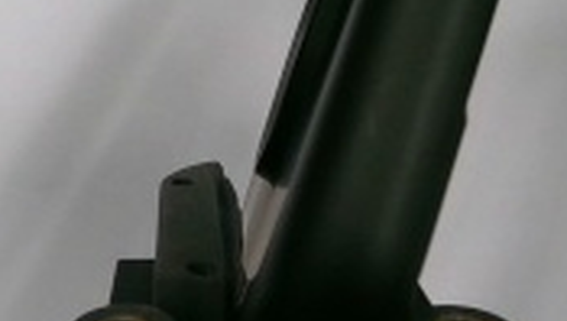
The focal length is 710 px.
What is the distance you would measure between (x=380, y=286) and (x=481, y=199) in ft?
0.660

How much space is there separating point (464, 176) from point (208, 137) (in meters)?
0.096

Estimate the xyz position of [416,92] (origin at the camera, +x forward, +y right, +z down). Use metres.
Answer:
(0.077, 0.014, -0.007)

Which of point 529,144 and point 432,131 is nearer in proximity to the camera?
point 432,131

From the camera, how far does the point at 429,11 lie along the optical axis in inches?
3.03

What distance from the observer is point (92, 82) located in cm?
25.6

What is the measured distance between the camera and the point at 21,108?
24.7 centimetres

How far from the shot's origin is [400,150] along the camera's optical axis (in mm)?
76

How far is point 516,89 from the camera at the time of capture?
0.943ft

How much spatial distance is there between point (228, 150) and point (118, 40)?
2.34 inches

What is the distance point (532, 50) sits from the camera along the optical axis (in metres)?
0.295

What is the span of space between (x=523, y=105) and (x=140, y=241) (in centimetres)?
15.6

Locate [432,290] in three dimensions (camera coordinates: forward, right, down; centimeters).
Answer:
(25.0, 5.2, 4.6)

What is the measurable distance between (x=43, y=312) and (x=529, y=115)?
195 mm

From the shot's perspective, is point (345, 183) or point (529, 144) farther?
point (529, 144)

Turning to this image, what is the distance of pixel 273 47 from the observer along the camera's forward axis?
275 millimetres

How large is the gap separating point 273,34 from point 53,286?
0.126m

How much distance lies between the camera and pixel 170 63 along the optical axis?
0.868ft

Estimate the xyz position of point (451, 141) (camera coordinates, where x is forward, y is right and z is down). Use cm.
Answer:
(7.8, 1.8, -0.2)

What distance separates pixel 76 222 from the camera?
0.775ft
